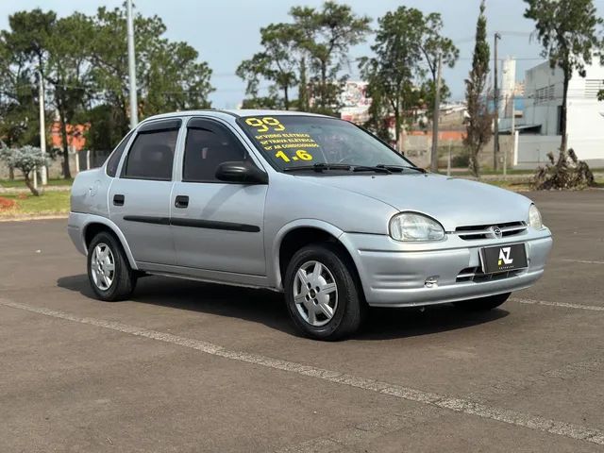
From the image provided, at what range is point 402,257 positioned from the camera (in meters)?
5.48

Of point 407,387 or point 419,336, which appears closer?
point 407,387

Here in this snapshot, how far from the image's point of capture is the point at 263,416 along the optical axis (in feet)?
14.0

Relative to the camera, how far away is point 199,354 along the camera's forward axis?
5660 mm

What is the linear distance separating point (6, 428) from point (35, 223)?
1547 cm

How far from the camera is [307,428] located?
4062 millimetres

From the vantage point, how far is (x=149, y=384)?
4.94m

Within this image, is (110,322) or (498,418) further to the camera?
(110,322)

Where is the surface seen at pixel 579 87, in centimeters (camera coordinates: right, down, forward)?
(2326, -1165, 6825)

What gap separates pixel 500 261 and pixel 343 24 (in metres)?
56.3

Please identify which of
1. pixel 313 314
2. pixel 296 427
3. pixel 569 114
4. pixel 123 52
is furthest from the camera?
pixel 569 114

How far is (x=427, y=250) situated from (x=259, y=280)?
5.08ft

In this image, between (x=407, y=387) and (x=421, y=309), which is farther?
(x=421, y=309)

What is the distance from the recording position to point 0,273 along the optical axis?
10.2 meters

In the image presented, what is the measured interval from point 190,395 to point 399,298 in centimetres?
166

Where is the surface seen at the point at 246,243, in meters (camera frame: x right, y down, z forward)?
(-0.44, 0.13, 6.44)

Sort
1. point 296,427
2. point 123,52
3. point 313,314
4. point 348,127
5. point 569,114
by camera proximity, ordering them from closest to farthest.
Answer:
point 296,427 < point 313,314 < point 348,127 < point 123,52 < point 569,114

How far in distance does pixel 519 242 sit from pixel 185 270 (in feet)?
9.38

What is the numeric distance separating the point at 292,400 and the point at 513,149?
217 ft

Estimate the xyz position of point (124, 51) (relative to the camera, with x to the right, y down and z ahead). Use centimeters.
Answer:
(-1248, -1228, 5719)

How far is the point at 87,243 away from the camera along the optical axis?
8.30m

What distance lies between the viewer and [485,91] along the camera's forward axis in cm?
4903

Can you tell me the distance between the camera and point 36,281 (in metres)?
9.45
